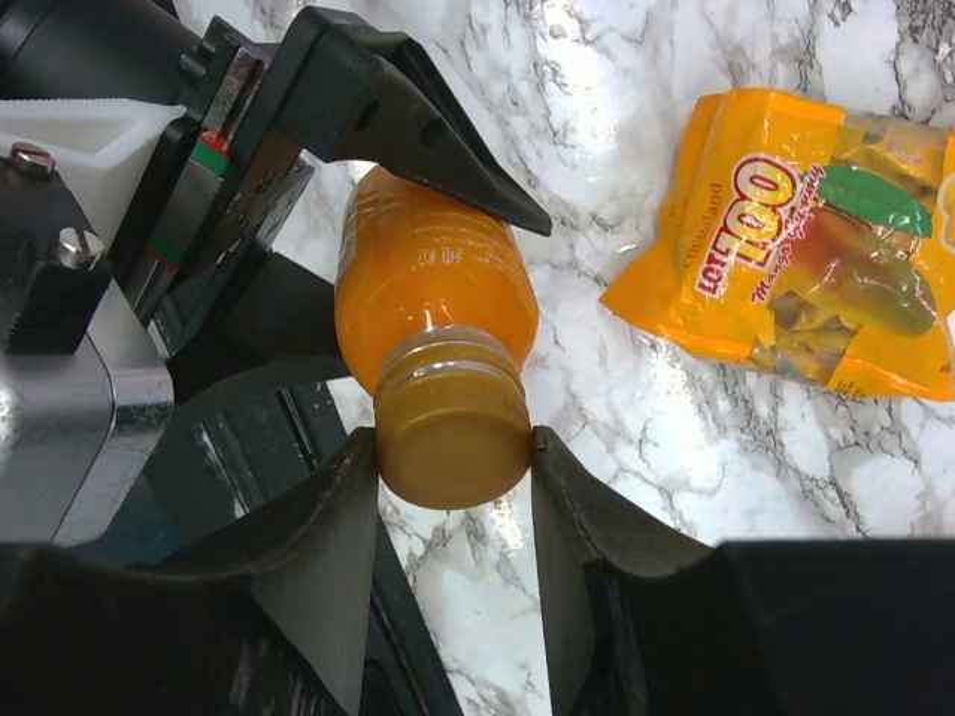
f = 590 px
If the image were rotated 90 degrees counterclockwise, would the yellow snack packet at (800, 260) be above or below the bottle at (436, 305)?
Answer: Above
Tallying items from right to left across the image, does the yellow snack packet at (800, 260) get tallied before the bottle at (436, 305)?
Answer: Yes
